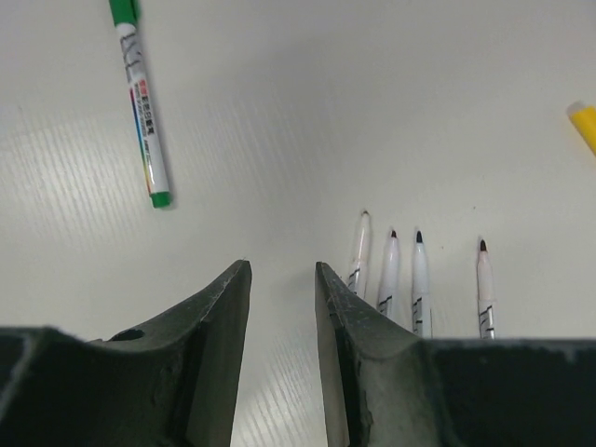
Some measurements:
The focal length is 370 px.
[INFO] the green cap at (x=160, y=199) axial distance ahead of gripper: 5.5cm
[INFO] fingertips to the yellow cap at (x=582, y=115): 20.7cm
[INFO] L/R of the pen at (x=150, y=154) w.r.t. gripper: left
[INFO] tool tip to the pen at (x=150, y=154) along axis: 7.3cm
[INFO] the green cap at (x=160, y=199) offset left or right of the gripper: 7.6cm to the left
